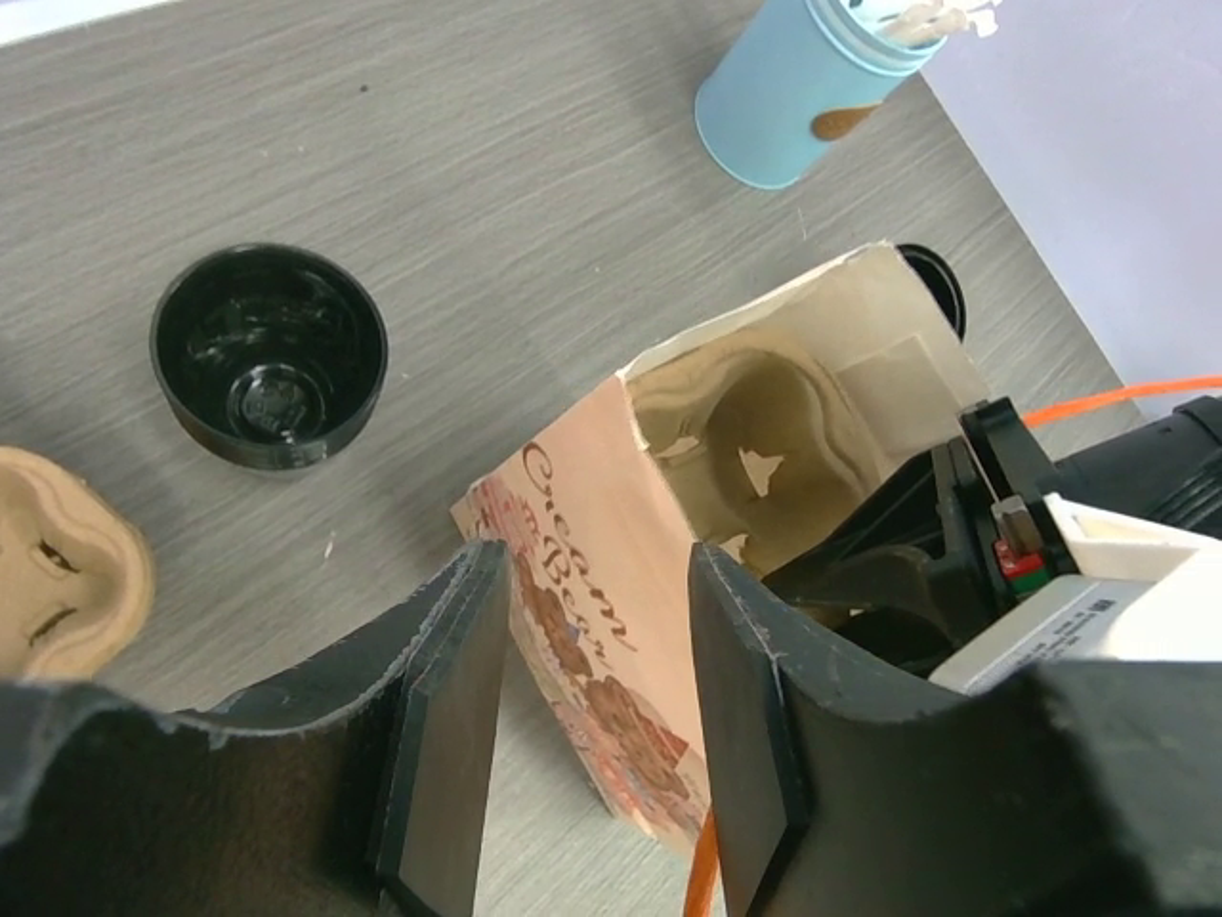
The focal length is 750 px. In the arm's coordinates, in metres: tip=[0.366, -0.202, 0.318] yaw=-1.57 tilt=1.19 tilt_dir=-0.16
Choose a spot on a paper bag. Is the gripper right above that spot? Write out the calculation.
Paper bag: at (749, 430)
Spot straight below the gripper: (407, 634)
Offset right in the picture ~ 0.103 m
Offset up in the picture ~ 0.071 m
Picture right, in the arm's axes = (cos(yaw), sin(yaw)) = (cos(-1.57), sin(-1.57)) = (0.001, -1.000)
Picture up, in the arm's axes = (-sin(yaw), cos(yaw)) = (1.000, 0.001)
Move = offset right * picture right + offset up * picture up = 0.103 * (0.001, -1.000) + 0.071 * (1.000, 0.001) = (0.071, -0.103) m
New position = tip + move = (0.366, -0.202) + (0.071, -0.103) = (0.437, -0.305) m
Distance to move = sqrt(0.071**2 + (-0.103)**2) = 0.125 m
Lined up (within 0.02 m)? 0.125 >= 0.02, so no
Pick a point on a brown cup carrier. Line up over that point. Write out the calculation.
Brown cup carrier: at (73, 562)
Spot straight below the gripper: (407, 634)
Offset right in the picture ~ -0.156 m
Offset up in the picture ~ 0.028 m
Picture right, in the arm's axes = (cos(yaw), sin(yaw)) = (cos(-1.57), sin(-1.57)) = (0.001, -1.000)
Picture up, in the arm's axes = (-sin(yaw), cos(yaw)) = (1.000, 0.001)
Move = offset right * picture right + offset up * picture up = -0.156 * (0.001, -1.000) + 0.028 * (1.000, 0.001) = (0.028, 0.156) m
New position = tip + move = (0.366, -0.202) + (0.028, 0.156) = (0.394, -0.046) m
Distance to move = sqrt(0.028**2 + 0.156**2) = 0.158 m
Lined up to begin with (within 0.02 m)? 0.158 >= 0.02, so no
